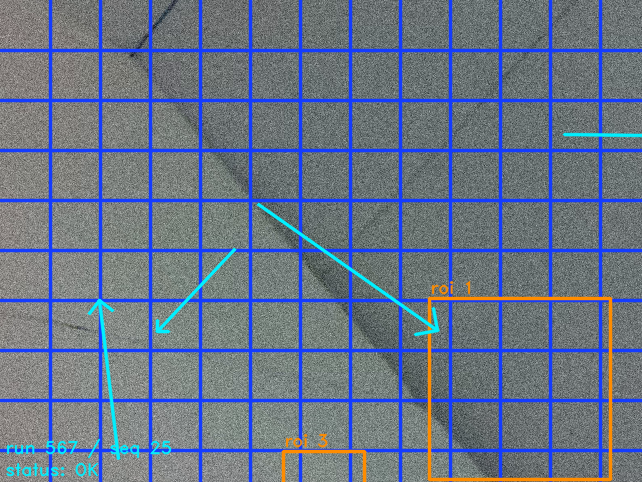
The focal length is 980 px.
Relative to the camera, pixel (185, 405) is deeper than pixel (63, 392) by 8.2 centimeters.
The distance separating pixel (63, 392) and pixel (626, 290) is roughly 58.7 centimeters.
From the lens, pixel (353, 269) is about 103.7 centimeters away.
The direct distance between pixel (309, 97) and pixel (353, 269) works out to 20.7 centimeters.
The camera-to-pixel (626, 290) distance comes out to 89.5 centimeters.
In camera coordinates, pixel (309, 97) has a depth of 110.5 centimeters.
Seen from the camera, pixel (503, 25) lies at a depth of 100.4 centimeters.
